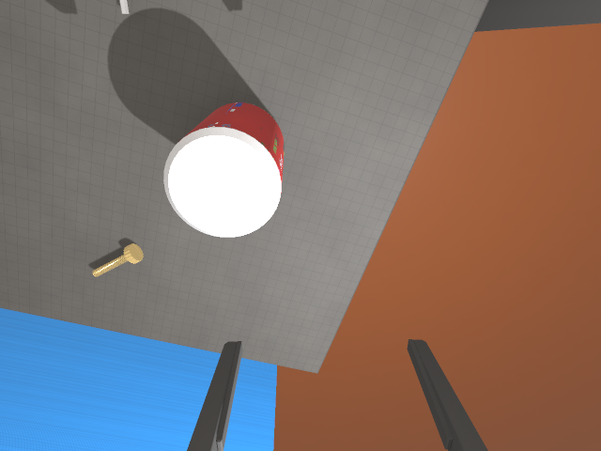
Input: Tell the distance of the fingers tips to the bolt at x=130, y=255. Tell me briefly.
Output: About 26.8 cm straight-line.
Input: Tell me how much farther the gripper must advance to line up with the can at x=227, y=171. Tell me briefly.
Output: Something like 9.9 cm.
Input: am i left of the can at x=227, y=171
Output: no
Input: Find the left/right offset of the spot at pixel x=177, y=58 relative to the tips of the gripper. Reply in plain English.
Output: Roughly 10.8 cm to the left for the spot at pixel x=177, y=58.
Input: the move, not forward, that aims the claw at the spot at pixel x=130, y=158? Answer in a sentence.
Output: Adjust 16.3 cm to the left and 2.8 cm up.
Input: Is the spot at pixel x=353, y=289 less than 10 cm from where the fingers end?
Output: no
